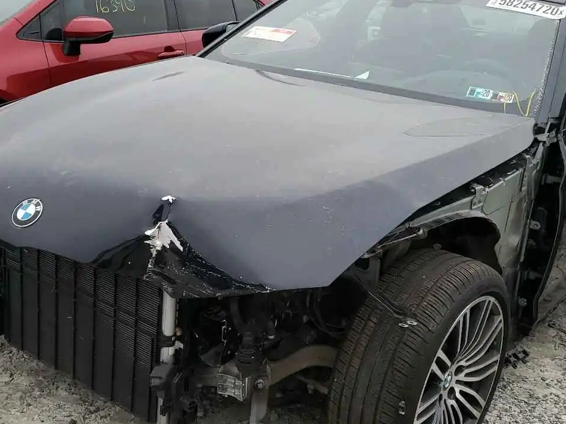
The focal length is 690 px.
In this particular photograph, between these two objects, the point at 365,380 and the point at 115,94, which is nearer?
the point at 365,380

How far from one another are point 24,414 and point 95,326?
0.60m

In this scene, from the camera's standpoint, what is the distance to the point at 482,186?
2.16 m

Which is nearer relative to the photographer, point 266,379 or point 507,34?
point 266,379

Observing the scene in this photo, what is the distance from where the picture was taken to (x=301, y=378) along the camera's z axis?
2.13 m

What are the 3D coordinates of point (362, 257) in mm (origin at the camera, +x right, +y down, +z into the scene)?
(203, 117, 1751)

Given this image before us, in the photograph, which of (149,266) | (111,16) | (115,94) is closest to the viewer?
(149,266)

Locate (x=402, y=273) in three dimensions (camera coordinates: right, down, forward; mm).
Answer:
(351, 180, 2016)

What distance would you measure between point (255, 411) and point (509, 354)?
1554 millimetres

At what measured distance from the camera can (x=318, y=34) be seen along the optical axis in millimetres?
3114

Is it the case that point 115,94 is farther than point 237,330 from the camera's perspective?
Yes

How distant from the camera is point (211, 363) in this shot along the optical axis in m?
1.94

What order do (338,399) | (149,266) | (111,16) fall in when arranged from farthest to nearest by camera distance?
1. (111,16)
2. (338,399)
3. (149,266)

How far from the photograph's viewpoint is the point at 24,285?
89.2 inches

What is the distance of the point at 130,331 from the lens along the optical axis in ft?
6.58

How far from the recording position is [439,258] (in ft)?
6.89

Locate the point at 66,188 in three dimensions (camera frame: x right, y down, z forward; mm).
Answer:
(-589, -63, 1870)

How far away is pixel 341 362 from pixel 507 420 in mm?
1054

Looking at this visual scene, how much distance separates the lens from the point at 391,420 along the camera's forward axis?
6.19 feet

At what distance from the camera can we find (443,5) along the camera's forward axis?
2.99 metres

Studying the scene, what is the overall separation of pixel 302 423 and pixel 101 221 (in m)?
1.16

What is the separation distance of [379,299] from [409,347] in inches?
6.1

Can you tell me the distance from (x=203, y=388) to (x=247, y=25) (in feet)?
6.63
